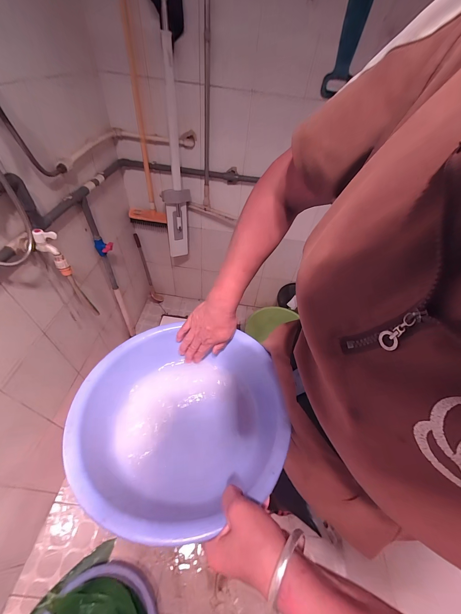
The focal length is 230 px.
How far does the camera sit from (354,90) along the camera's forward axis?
20.8 cm

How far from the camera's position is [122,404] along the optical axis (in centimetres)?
43.9

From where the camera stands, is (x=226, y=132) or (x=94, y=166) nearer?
(x=94, y=166)

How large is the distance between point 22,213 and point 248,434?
2.554 feet

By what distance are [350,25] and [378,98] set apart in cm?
92.6

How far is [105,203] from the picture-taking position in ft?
3.397

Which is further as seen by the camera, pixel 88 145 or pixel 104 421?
pixel 88 145

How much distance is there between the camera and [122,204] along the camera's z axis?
1.126 metres

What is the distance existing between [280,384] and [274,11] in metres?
0.986

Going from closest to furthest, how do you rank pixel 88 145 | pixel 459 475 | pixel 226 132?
pixel 459 475
pixel 88 145
pixel 226 132

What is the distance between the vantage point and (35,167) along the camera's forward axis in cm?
66.3

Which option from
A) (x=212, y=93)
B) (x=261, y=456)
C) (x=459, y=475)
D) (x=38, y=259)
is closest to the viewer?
(x=459, y=475)

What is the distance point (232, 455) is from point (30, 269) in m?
0.764

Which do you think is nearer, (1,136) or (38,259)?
(1,136)

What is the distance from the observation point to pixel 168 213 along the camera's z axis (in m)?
1.126

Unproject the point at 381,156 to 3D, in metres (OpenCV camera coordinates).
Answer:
(0.115, -0.115, 0.178)

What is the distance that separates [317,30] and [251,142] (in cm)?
41.7

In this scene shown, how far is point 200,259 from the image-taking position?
1.450 meters

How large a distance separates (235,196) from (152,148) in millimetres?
405

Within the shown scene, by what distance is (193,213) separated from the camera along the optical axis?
1.187m

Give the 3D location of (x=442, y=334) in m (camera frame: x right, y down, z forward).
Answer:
(0.124, 0.016, 0.137)

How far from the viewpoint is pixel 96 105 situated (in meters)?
1.108

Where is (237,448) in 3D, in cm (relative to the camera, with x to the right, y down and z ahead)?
(1.3, 24.8, 41.1)
